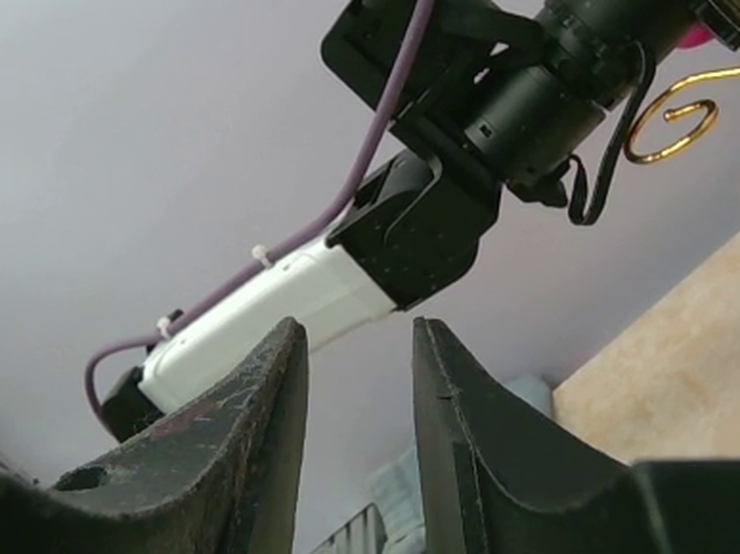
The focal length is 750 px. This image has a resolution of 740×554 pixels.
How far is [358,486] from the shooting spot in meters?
1.009

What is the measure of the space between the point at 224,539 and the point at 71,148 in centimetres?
83.8

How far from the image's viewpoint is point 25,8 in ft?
2.531

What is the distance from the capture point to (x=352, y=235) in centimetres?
38.5

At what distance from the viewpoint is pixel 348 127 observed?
0.821m

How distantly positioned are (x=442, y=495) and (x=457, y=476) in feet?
0.053

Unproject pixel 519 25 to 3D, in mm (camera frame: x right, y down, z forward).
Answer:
(65, -110, 320)

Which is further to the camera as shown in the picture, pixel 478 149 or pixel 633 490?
pixel 478 149

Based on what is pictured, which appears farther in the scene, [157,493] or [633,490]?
[157,493]

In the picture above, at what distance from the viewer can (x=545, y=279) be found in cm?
90.1

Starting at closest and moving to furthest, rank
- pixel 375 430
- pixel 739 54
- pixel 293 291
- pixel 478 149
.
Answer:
1. pixel 478 149
2. pixel 293 291
3. pixel 739 54
4. pixel 375 430

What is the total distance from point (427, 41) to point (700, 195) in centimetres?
64.9

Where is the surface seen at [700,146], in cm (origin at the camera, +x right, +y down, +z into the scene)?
(38.0, -15.0, 84.3)

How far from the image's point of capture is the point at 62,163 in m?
0.832

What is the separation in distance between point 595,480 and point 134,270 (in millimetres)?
860

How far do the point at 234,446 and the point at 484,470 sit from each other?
0.029 m

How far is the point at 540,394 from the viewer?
0.854 metres

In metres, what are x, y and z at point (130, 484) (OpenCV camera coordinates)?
(-0.023, 0.020, 0.073)

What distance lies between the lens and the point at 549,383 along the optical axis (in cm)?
93.5

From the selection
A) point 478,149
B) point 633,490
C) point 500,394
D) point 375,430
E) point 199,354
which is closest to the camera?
point 633,490

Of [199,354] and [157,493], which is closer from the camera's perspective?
[157,493]

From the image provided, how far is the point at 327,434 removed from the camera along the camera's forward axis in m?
0.978

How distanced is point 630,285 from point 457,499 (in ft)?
2.897
